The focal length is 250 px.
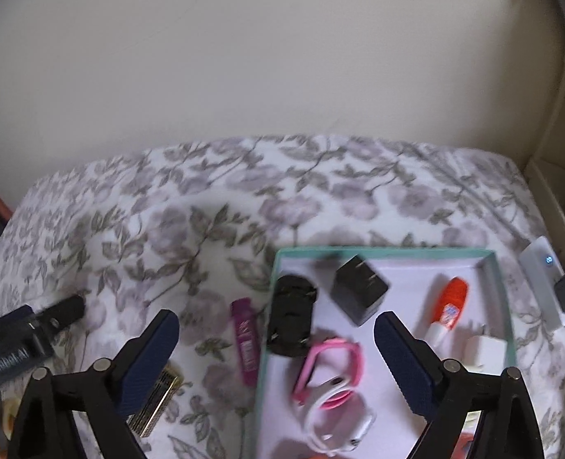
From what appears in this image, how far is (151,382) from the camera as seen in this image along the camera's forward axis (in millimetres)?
71

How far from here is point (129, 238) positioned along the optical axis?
29.6cm

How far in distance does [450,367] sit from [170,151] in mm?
465

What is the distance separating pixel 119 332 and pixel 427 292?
1.071ft

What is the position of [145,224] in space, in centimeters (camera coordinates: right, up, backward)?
(-18.3, 0.9, -30.4)

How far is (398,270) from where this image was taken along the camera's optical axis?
0.744ft

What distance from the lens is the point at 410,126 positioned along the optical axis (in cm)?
34.6

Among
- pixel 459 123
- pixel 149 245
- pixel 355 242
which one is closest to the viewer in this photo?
pixel 355 242

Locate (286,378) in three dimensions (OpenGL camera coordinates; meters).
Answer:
(0.004, -0.123, -0.183)

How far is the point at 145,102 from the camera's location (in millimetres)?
360

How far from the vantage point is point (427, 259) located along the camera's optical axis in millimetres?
216

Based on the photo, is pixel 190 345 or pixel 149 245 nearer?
pixel 190 345

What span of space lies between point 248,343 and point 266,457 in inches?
4.16

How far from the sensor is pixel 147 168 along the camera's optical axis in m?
0.386

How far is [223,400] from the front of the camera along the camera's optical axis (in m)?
0.178

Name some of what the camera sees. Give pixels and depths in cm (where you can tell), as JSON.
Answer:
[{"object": "teal-rimmed white box", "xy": [389, 252], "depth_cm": 21.7}, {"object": "white plug", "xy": [483, 351]}, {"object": "floral bedspread", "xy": [204, 205], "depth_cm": 30.8}, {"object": "orange-capped bottle", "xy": [449, 308], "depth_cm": 17.9}, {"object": "black toy car", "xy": [291, 322], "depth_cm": 18.7}, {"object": "black charger", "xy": [359, 289], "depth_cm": 17.3}]

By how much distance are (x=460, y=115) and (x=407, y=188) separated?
194 millimetres

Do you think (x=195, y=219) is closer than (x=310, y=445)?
No
